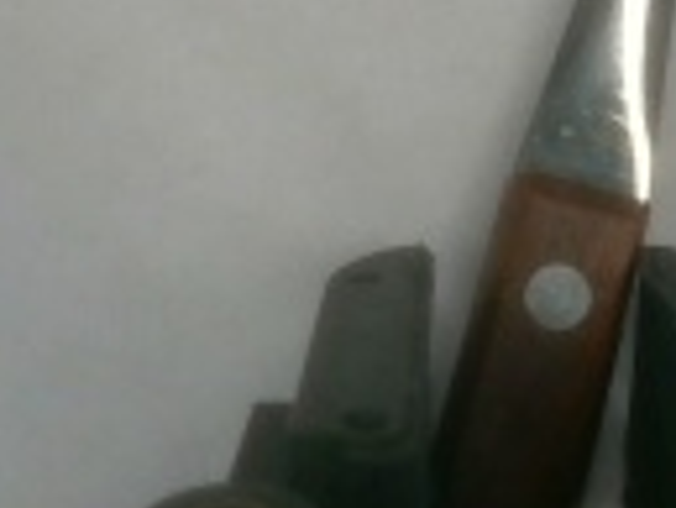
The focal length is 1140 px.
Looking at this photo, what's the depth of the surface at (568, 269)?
Maybe 10.1 cm.

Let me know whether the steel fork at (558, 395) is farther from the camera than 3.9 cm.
Yes

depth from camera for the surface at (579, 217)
The surface at (579, 217) sits about 10.2 cm away.

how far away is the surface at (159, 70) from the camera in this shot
Depth: 11.6 cm.

